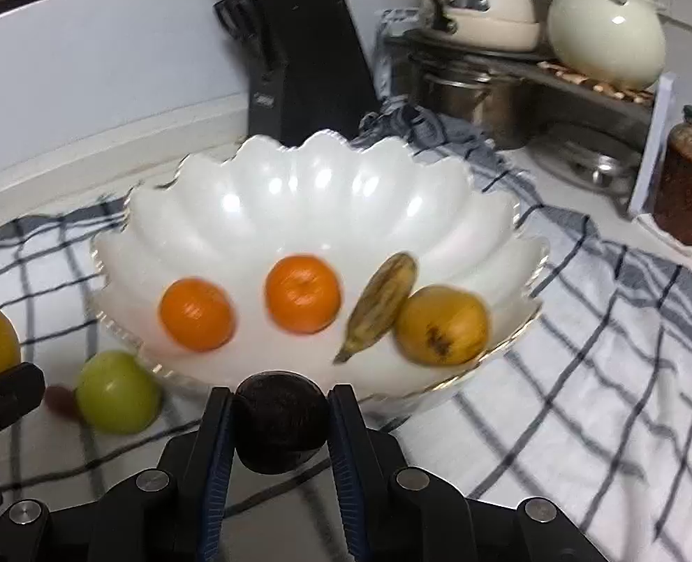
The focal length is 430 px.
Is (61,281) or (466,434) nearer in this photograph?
(466,434)

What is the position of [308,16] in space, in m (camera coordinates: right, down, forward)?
(-0.031, -0.288, 0.405)

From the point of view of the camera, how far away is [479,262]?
29.7cm

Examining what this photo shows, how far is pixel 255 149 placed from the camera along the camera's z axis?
1.181 ft

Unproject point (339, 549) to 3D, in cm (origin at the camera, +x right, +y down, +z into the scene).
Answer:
(0.1, 12.4, 17.3)

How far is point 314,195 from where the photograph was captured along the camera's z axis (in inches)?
14.53

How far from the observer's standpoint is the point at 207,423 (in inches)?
3.67

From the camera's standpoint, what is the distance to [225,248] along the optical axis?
0.336m

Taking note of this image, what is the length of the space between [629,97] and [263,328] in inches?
17.71

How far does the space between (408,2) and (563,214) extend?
15.61 inches

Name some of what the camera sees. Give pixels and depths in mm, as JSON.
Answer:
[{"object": "browned banana", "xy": [378, 304], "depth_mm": 251}, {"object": "spotted yellow fruit", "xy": [440, 324], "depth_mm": 213}, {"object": "white scalloped bowl", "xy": [322, 196], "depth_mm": 370}, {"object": "small reddish fruit", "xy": [61, 401], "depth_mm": 210}]

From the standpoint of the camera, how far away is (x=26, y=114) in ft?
1.214

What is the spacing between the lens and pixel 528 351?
27.1 cm

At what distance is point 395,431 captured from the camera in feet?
0.741

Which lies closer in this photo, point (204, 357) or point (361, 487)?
point (361, 487)

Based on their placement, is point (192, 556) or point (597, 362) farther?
point (597, 362)

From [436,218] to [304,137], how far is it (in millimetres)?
227

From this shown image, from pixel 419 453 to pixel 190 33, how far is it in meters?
0.512
